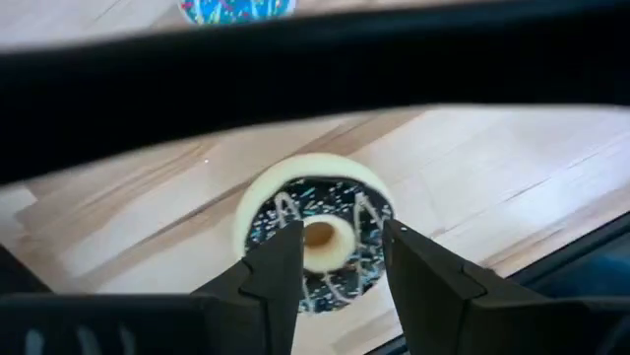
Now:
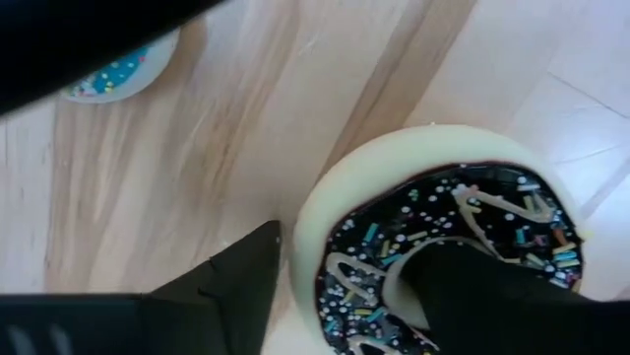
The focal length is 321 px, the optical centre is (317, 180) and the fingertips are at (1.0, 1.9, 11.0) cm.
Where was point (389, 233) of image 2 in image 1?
[316, 197]
